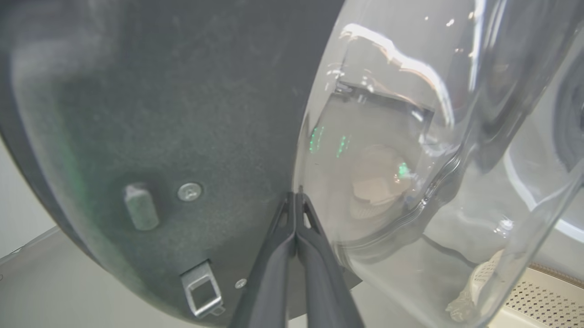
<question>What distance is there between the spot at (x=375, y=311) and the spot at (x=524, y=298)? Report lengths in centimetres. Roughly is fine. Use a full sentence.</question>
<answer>Taking depth into account, the spot at (x=375, y=311) and the spot at (x=524, y=298) are 27 centimetres apart.</answer>
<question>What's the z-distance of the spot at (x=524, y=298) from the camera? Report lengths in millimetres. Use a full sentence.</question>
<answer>From the lens, the spot at (x=524, y=298) is about 380 millimetres away.</answer>
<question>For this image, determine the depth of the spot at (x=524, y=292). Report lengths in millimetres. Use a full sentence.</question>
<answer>The depth of the spot at (x=524, y=292) is 380 millimetres.</answer>
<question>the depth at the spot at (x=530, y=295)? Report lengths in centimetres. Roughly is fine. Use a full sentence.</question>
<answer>The distance between the lens and the spot at (x=530, y=295) is 38 centimetres.</answer>
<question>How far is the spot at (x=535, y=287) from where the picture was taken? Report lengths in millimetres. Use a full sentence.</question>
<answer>The camera is separated from the spot at (x=535, y=287) by 369 millimetres.</answer>
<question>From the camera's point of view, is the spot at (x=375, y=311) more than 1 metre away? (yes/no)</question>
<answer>No</answer>
